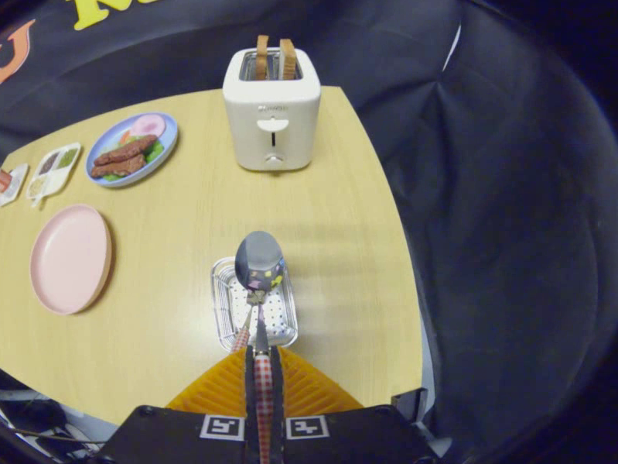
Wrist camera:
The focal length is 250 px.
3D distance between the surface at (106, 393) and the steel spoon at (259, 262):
370mm
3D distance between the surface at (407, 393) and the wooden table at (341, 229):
309mm
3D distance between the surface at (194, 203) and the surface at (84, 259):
225mm
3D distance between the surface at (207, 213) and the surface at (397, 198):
831mm
